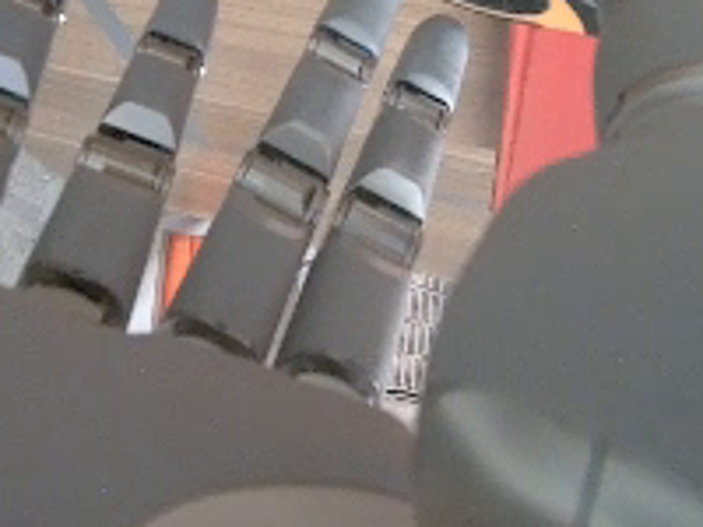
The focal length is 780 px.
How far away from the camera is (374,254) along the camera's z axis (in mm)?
129

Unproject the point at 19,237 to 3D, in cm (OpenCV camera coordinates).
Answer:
(-32.0, -2.5, 72.9)

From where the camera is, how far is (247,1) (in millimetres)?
325

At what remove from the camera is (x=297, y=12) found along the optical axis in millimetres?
324

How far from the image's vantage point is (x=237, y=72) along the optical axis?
404 mm

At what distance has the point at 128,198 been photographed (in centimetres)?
11.6

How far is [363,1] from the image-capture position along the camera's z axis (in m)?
0.15

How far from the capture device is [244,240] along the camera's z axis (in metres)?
0.12

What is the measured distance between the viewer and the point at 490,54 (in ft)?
1.05

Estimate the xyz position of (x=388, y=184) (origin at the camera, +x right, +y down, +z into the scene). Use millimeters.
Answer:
(6, -13, 136)

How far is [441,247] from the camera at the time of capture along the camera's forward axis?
63.8 cm
